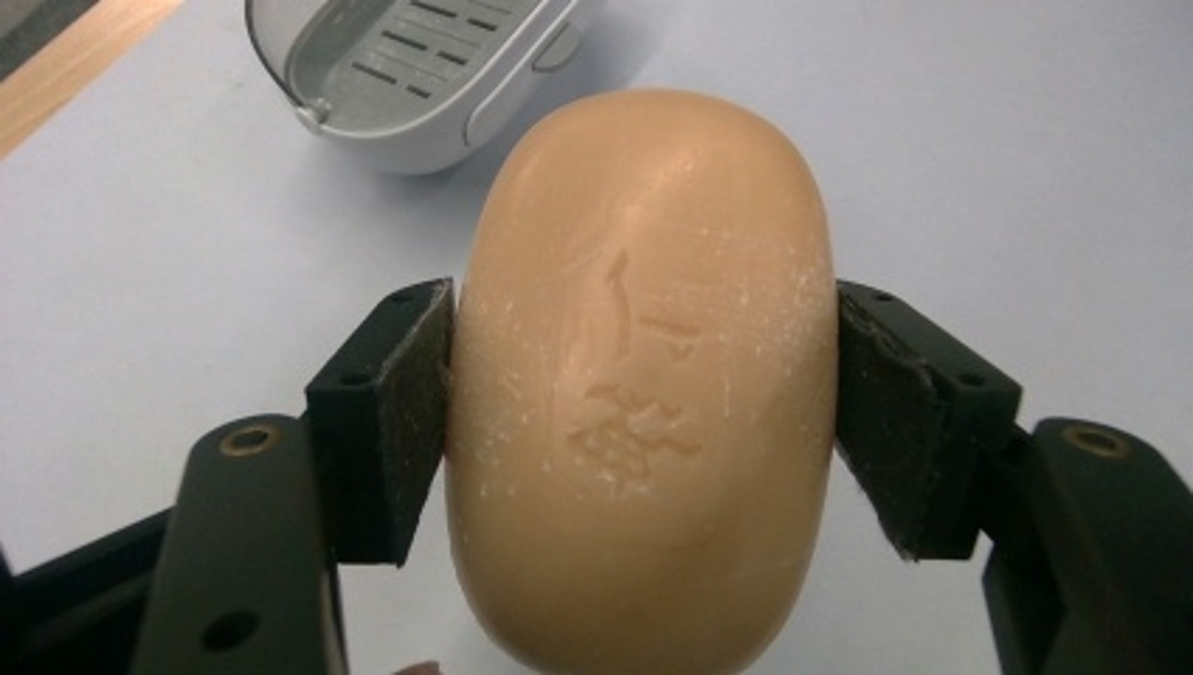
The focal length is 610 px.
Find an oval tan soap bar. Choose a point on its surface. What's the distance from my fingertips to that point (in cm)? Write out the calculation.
Where the fingertips would meet: at (623, 311), depth ≈ 10.8 cm
Oval tan soap bar: at (642, 350), depth ≈ 8.1 cm
Ahead = object depth − fingertip depth = 8.1 − 10.8 = -2.7 cm
Right of the fingertips ≈ 0.1 cm
Down from the fingertips ≈ 0.6 cm
Distance = √(ahead² + right² + down²) = √((-2.7)² + 0.1² + 0.6²) = 2.8 cm
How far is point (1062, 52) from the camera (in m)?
0.234
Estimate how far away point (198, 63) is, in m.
0.260
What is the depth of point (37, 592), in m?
0.063
